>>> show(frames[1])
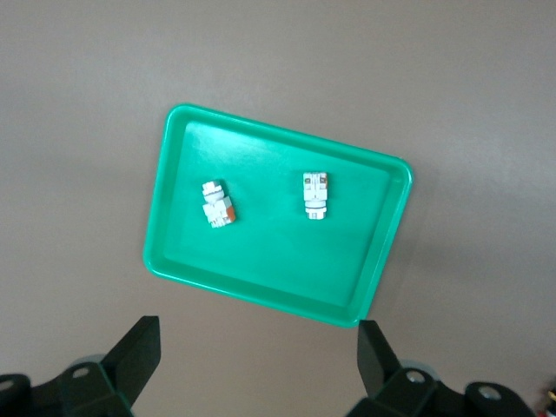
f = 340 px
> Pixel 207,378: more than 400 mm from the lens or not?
Yes
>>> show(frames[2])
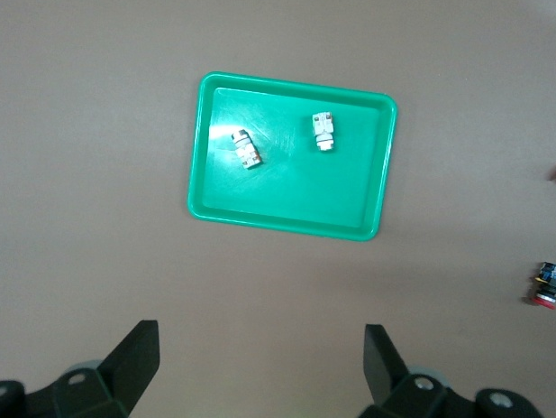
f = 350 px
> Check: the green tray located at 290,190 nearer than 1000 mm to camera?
Yes
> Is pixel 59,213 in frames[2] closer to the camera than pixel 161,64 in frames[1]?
No
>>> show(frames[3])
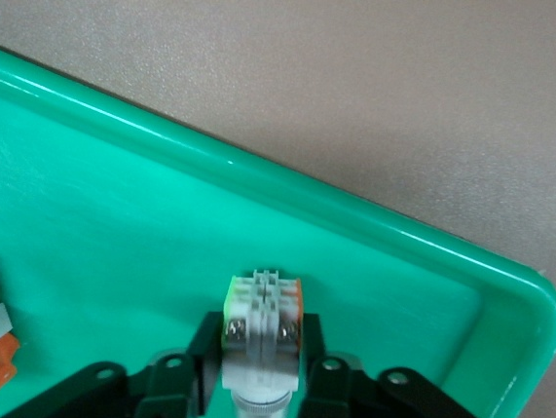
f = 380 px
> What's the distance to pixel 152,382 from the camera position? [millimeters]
108 mm
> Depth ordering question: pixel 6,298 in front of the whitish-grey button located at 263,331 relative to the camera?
No
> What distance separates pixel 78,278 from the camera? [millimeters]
178 mm
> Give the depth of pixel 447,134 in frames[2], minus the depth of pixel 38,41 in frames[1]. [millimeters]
153 mm
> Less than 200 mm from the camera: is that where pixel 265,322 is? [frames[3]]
Yes
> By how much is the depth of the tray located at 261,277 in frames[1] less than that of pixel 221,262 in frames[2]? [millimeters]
138 mm
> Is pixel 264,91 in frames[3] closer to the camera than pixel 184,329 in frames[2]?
Yes
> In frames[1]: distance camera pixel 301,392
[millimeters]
550 mm
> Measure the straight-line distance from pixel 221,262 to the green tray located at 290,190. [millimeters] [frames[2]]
184 mm
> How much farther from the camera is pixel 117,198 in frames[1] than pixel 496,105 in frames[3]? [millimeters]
338 mm
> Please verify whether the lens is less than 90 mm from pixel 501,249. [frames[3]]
No
